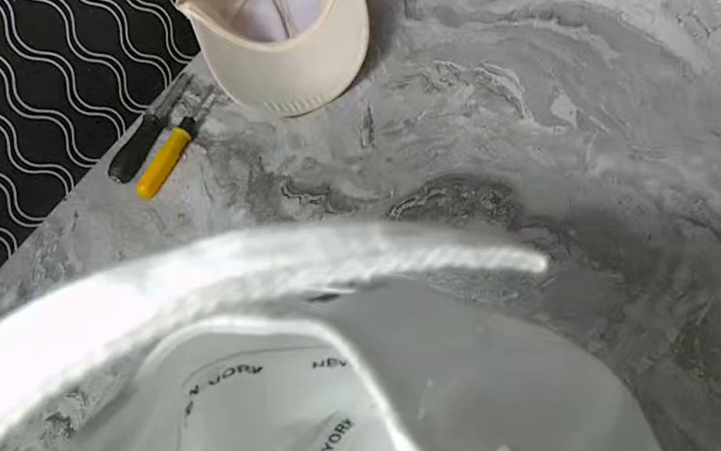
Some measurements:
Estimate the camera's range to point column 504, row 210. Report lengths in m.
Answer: The camera is 0.486 meters from point column 504, row 210.
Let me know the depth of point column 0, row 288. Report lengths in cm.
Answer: About 71.2 centimeters.
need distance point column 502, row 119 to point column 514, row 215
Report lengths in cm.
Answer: Roughly 10.0 centimeters.
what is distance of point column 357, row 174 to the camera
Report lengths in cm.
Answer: 58.1 centimeters from the camera.
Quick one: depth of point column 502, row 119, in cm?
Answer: Depth: 53.9 centimeters.
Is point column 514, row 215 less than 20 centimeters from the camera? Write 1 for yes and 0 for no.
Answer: 0
